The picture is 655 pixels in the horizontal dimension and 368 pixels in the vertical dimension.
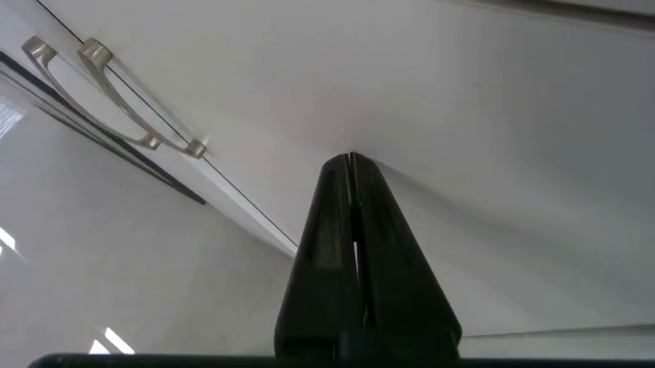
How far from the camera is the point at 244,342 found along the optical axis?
0.909 meters

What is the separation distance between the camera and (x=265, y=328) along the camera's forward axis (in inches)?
35.83

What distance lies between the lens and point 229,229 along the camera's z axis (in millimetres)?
1051

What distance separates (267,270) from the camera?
3.185ft
